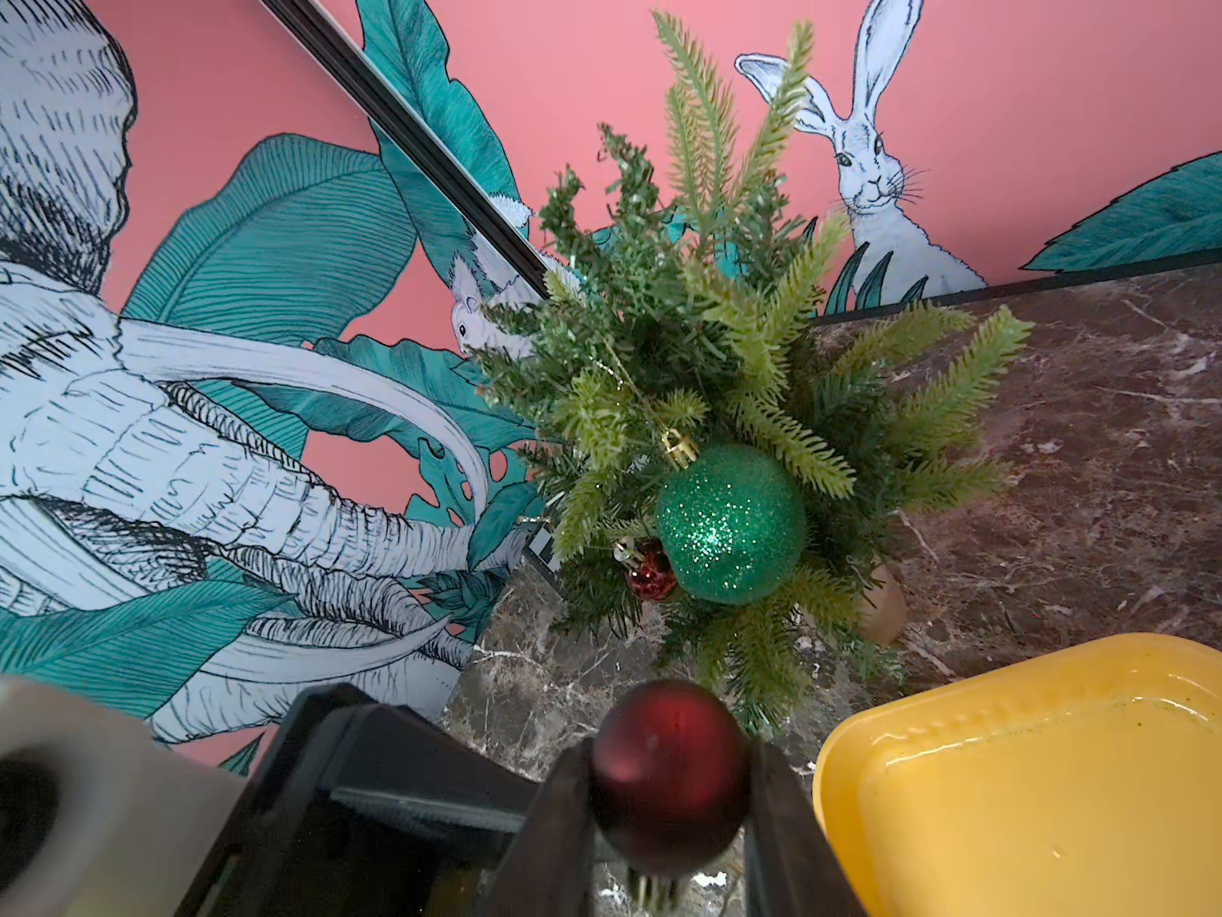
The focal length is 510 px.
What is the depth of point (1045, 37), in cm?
37.4
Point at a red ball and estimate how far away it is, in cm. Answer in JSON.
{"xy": [670, 761], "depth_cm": 7.8}
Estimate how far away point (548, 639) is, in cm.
67.0
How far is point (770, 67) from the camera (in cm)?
46.7
